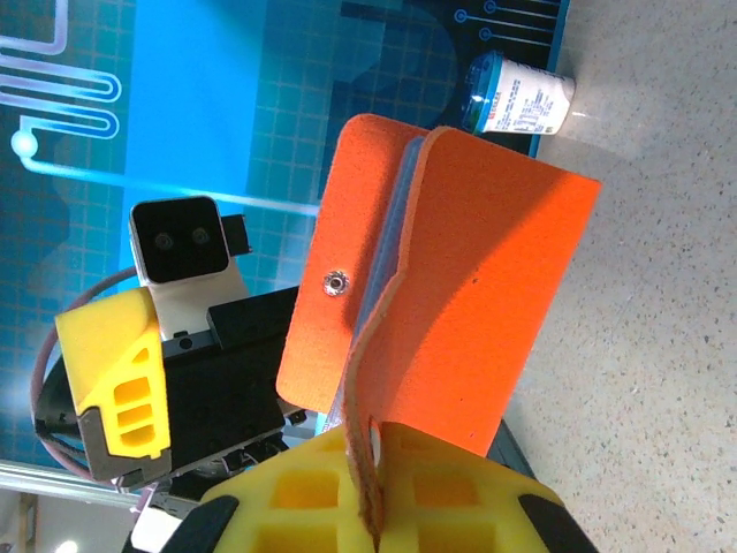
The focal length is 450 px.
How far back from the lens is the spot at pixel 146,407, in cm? 14.5
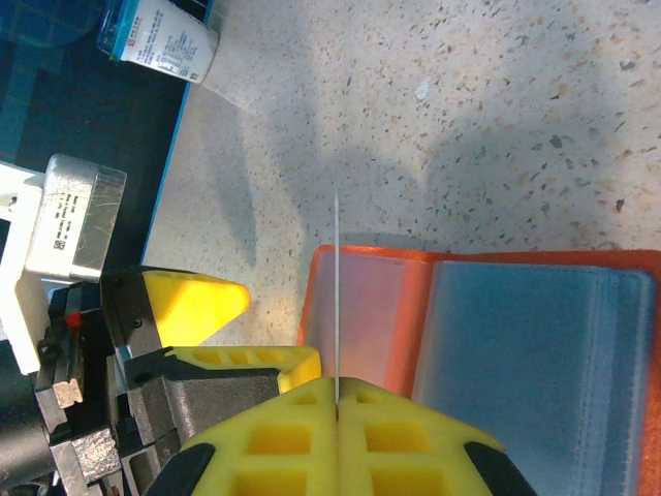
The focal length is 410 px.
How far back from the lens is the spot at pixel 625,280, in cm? 8.8
